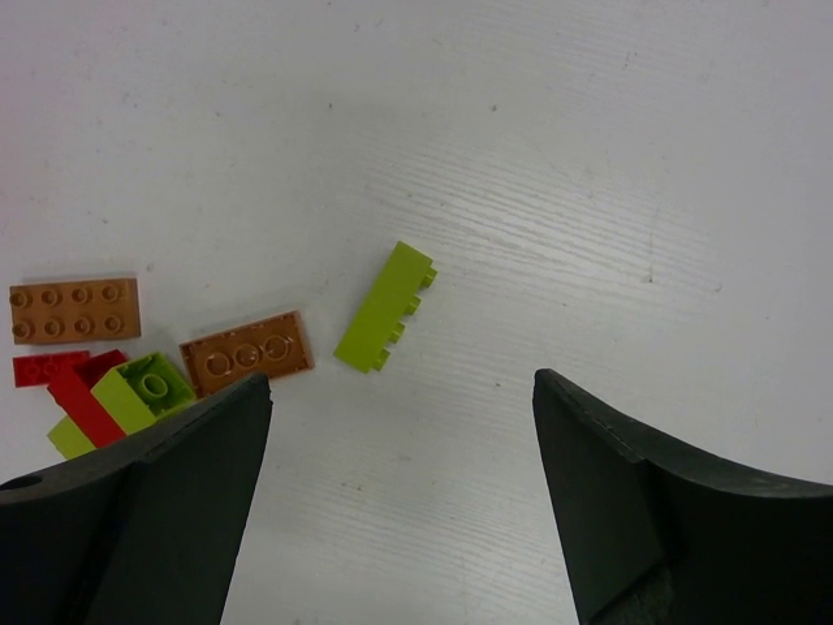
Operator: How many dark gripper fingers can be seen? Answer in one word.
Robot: Two
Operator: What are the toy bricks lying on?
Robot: A pale, scuffed flat surface
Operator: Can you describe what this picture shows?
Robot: Several toy building bricks in different colours lie on a pale, scuffed surface, with two dark gripper fingers reaching in from the bottom.
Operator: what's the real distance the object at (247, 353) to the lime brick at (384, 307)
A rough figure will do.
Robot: roughly 8 centimetres
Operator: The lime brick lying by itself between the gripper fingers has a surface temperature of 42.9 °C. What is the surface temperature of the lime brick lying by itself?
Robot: 42.9 °C
